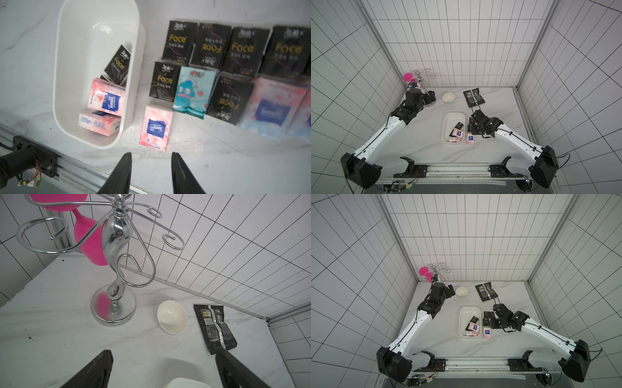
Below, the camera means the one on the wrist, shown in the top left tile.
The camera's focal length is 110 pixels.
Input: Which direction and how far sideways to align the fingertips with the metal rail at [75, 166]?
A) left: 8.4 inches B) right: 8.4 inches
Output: A)
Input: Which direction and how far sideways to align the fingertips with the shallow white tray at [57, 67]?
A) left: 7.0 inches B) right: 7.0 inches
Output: A)
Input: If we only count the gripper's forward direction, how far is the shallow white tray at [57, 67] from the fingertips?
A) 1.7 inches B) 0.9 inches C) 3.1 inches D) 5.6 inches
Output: D)
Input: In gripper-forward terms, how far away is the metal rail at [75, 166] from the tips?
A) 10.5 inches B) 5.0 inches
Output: B)
